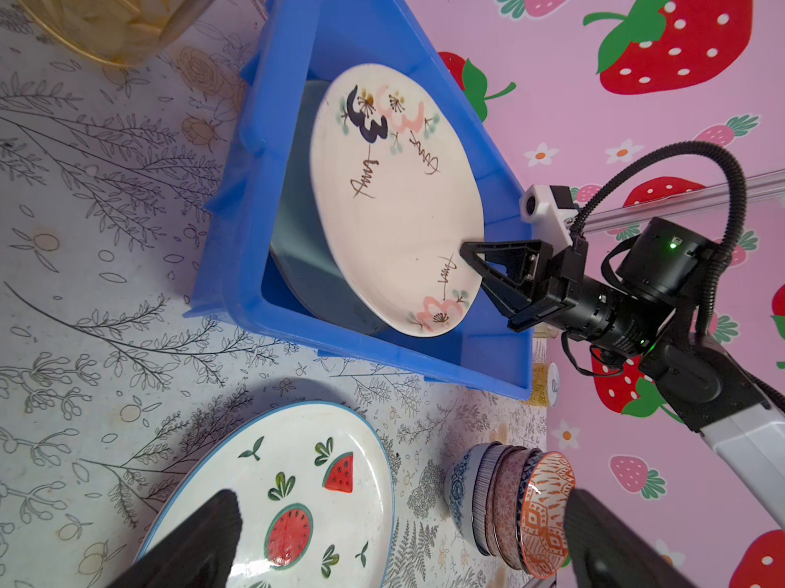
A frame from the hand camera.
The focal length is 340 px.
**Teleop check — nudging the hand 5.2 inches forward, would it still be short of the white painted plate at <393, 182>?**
yes

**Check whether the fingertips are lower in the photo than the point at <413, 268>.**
yes

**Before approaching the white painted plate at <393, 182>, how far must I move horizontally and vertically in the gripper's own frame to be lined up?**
left by 0.2 inches and up by 2.1 inches

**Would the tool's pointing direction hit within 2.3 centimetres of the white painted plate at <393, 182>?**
no

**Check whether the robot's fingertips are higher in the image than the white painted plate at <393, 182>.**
no

